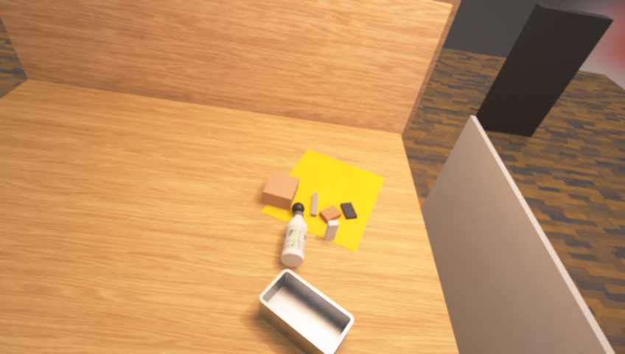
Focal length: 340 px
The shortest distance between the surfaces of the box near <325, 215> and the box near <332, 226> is 0.042 meters.
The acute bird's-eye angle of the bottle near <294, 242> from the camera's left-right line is 85 deg.
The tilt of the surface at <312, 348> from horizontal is 89 deg.
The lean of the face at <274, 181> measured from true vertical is 90 deg.
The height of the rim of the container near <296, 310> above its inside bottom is 0.065 meters.
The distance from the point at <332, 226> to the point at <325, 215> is 0.088 meters.
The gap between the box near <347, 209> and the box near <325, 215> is 0.014 meters.
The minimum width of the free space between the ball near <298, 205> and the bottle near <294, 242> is 0.011 meters.
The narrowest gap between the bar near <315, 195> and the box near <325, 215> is 0.008 meters.
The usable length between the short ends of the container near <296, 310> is 0.186 meters.
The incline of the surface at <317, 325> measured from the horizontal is 0 deg.
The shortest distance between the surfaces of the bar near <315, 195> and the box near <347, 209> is 0.074 meters.
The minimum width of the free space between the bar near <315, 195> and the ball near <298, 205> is 0.022 meters.
